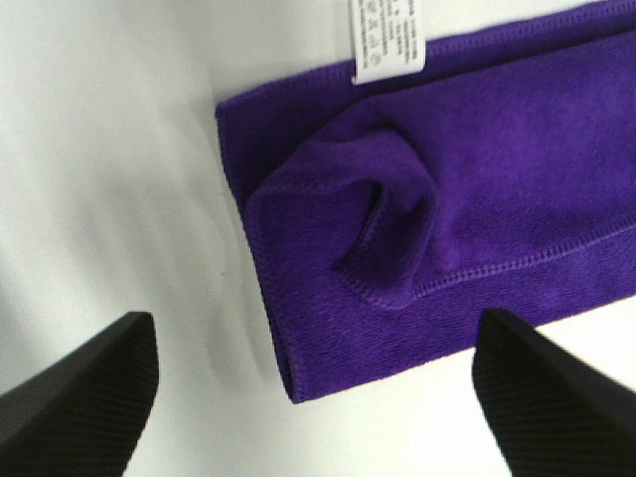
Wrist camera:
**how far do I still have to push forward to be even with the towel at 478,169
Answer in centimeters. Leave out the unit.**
8.3

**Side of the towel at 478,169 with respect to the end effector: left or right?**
right

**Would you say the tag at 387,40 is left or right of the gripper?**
right

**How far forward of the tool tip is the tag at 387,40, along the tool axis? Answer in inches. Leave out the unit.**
3.8

